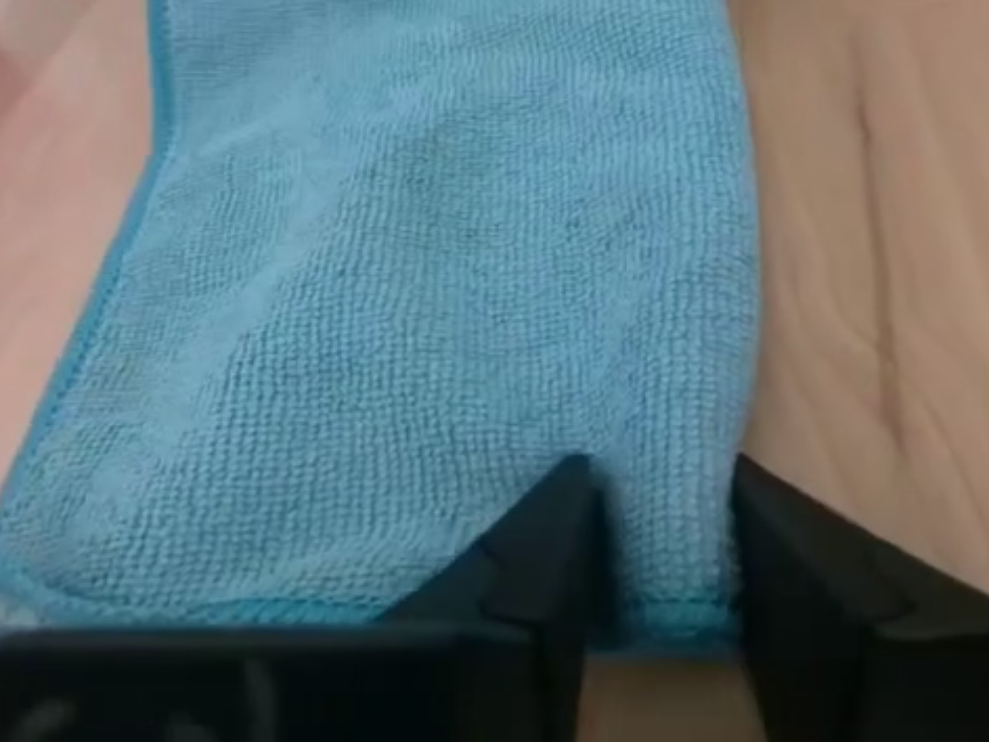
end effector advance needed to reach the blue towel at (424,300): 0.022 m
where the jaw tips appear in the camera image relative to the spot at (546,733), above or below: above
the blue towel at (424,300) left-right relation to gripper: left
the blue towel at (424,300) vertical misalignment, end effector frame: 0.026 m up
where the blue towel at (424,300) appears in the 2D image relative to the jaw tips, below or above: above
